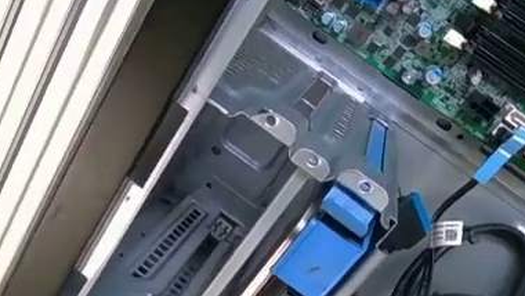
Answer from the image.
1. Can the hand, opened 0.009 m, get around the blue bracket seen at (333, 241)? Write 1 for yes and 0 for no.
0
